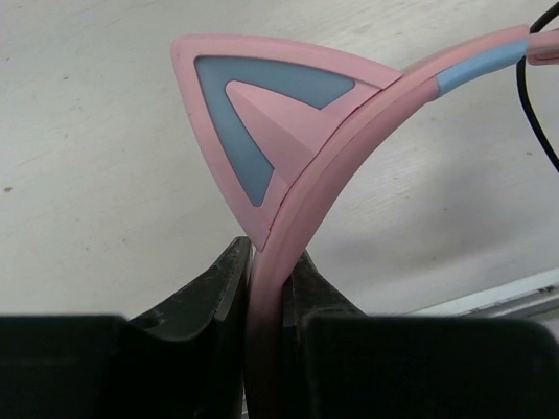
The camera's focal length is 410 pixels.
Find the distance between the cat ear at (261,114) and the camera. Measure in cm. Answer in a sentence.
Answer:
The cat ear at (261,114) sits about 9.7 centimetres away.
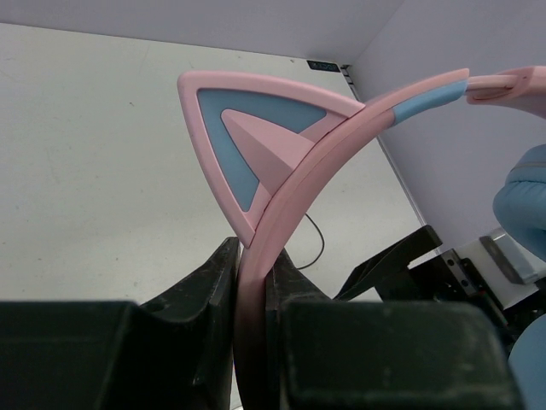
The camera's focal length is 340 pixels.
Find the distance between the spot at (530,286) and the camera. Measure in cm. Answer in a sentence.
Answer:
The spot at (530,286) sits about 24.6 centimetres away.
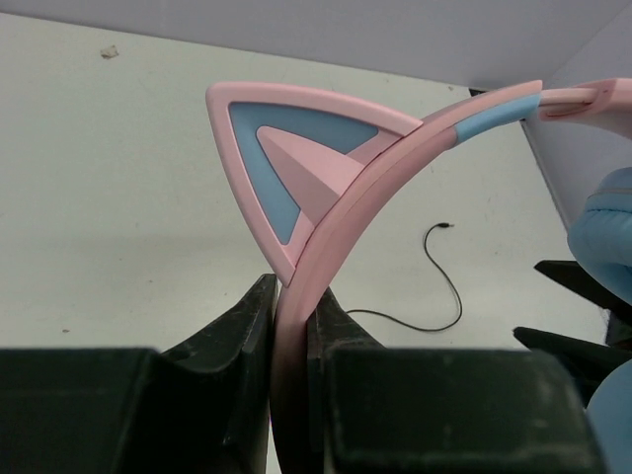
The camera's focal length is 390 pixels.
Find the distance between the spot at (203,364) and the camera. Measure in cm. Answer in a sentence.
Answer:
The spot at (203,364) sits about 6.7 centimetres away.
